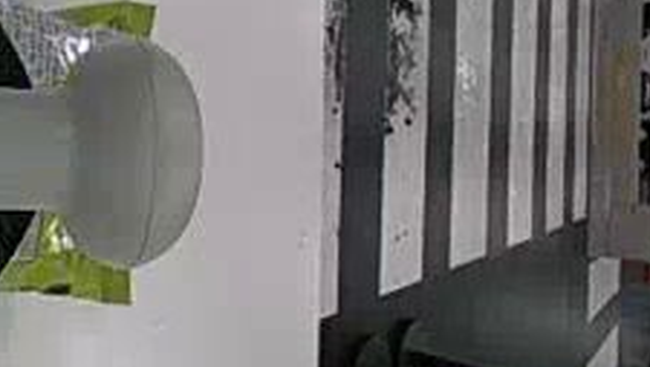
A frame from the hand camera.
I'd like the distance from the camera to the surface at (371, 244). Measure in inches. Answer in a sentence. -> Relative to the camera, the surface at (371, 244) sits at a depth of 94.5 in.
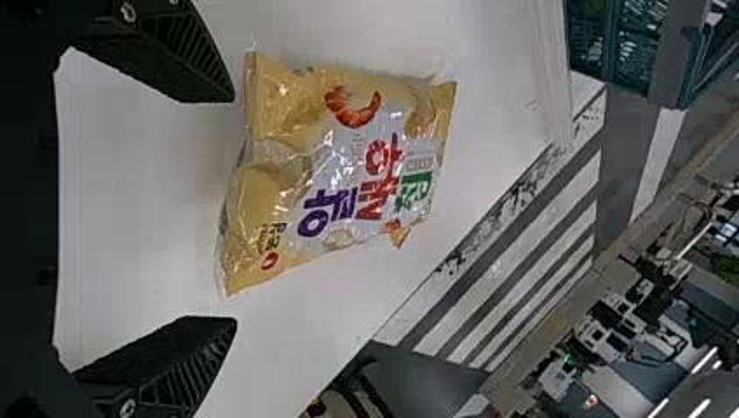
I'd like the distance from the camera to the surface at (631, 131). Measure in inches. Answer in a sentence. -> Relative to the camera, the surface at (631, 131) sits at a depth of 129.1 in.
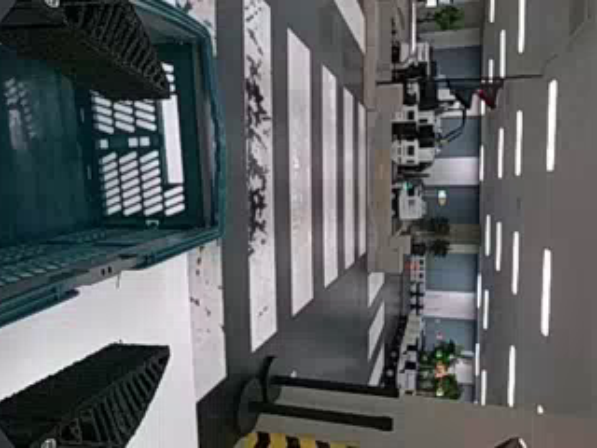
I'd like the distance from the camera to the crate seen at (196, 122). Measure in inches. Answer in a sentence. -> Relative to the camera, the crate seen at (196, 122) sits at a depth of 15.5 in.
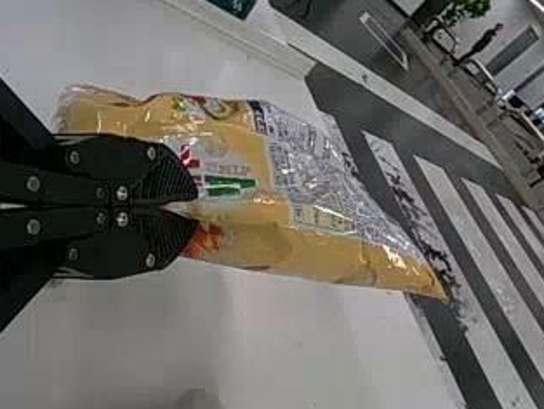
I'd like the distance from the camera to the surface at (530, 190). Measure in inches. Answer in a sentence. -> Relative to the camera, the surface at (530, 190) sits at a depth of 211.1 in.
